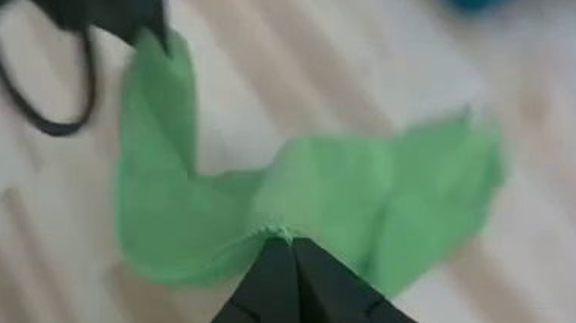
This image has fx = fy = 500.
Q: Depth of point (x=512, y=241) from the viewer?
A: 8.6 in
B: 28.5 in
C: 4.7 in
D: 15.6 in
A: D
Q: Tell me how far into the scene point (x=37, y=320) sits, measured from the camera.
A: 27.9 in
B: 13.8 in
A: B
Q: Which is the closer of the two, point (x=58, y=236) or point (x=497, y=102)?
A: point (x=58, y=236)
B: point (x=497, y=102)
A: A
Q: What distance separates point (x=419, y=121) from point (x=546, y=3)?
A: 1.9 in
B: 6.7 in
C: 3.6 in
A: B
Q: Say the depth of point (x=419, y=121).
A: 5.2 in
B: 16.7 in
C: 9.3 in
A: B
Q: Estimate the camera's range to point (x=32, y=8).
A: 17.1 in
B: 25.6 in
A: A
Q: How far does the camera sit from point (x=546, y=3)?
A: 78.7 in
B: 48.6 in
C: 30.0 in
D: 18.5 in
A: D
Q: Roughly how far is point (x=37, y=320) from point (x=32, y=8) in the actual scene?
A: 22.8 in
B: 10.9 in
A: B
